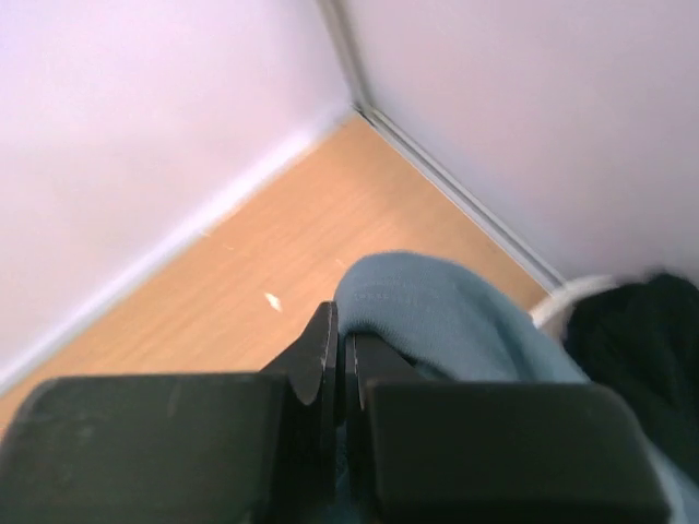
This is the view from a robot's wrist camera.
Checking: how far is the surface at [253, 119] from my camera right now, in centimetres? A rough figure will do. It's 65 cm away.
distance from camera to the surface at [119, 266], in centimetres? A rough figure will do. Somewhere near 71 cm.
Depth of the surface at [49, 80] from the viewer, in centimetres? A rough figure will do. Estimated at 46 cm.
Quick one: depth of the surface at [160, 192], in centimetres? A rough figure will do. The depth is 65 cm.
